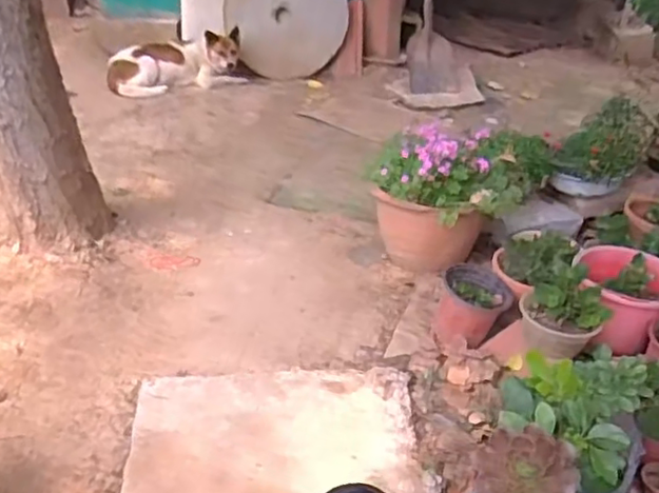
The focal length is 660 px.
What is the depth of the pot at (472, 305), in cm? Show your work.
Edge pixels: (472, 264), (472, 348)
Actual span: about 19.4 cm
Span in pixels = 348 - 264 = 84 px
Depth = focal length * actual span / span in pixels = 660 * 19.4 / 84 = 152.4 cm
